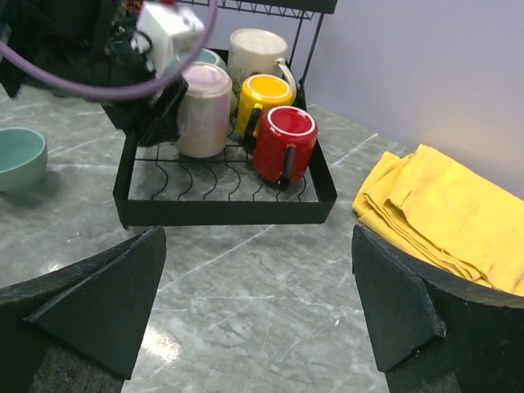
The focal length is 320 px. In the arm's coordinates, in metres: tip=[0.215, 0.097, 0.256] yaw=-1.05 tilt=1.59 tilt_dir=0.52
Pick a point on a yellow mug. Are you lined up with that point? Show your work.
Yellow mug: at (264, 92)
Going straight down, the gripper lands at: (229, 368)
Gap right in the picture ~ 0.019 m
Gap up in the picture ~ 0.365 m
Picture right, in the arm's axes = (cos(yaw), sin(yaw)) = (cos(-1.05), sin(-1.05)) = (0.498, -0.867)
Picture up, in the arm's axes = (-sin(yaw), cos(yaw)) = (0.867, 0.498)
Move = gap right * picture right + gap up * picture up = 0.019 * (0.498, -0.867) + 0.365 * (0.867, 0.498) = (0.326, 0.165) m
Target = tip + move = (0.215, 0.097) + (0.326, 0.165) = (0.541, 0.262) m
Distance to move = sqrt(0.326**2 + 0.165**2) = 0.365 m
Lined up (within 0.02 m)? 0.365 >= 0.02, so no
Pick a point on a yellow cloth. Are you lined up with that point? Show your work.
Yellow cloth: at (422, 201)
Going straight down, the gripper lands at: (229, 368)
Gap right in the picture ~ 0.288 m
Gap up in the picture ~ 0.247 m
Picture right, in the arm's axes = (cos(yaw), sin(yaw)) = (cos(-1.05), sin(-1.05)) = (0.498, -0.867)
Picture up, in the arm's axes = (-sin(yaw), cos(yaw)) = (0.867, 0.498)
Move = gap right * picture right + gap up * picture up = 0.288 * (0.498, -0.867) + 0.247 * (0.867, 0.498) = (0.358, -0.127) m
Target = tip + move = (0.215, 0.097) + (0.358, -0.127) = (0.573, -0.030) m
Distance to move = sqrt(0.358**2 + (-0.127)**2) = 0.380 m
Lined up (within 0.02 m)? 0.380 >= 0.02, so no
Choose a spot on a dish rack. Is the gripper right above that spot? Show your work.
Dish rack: at (166, 188)
Going straight down, the gripper lands at: (229, 368)
Gap right in the picture ~ -0.114 m
Gap up in the picture ~ 0.238 m
Picture right, in the arm's axes = (cos(yaw), sin(yaw)) = (cos(-1.05), sin(-1.05)) = (0.498, -0.867)
Picture up, in the arm's axes = (-sin(yaw), cos(yaw)) = (0.867, 0.498)
Move = gap right * picture right + gap up * picture up = -0.114 * (0.498, -0.867) + 0.238 * (0.867, 0.498) = (0.150, 0.217) m
Target = tip + move = (0.215, 0.097) + (0.150, 0.217) = (0.365, 0.314) m
Distance to move = sqrt(0.150**2 + 0.217**2) = 0.264 m
Lined up (within 0.02 m)? 0.264 >= 0.02, so no
